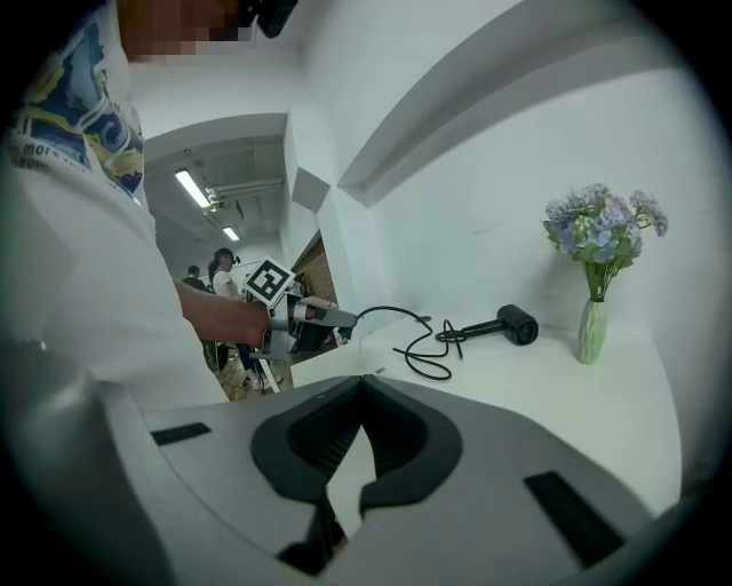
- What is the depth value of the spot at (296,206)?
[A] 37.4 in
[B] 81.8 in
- B
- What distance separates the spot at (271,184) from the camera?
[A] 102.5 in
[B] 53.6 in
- A
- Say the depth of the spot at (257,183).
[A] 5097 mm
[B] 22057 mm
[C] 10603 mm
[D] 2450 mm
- D
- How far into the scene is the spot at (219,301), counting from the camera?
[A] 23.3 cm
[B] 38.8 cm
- A
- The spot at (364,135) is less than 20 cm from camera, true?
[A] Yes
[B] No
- B
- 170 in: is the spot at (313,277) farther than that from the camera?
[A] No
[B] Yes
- A
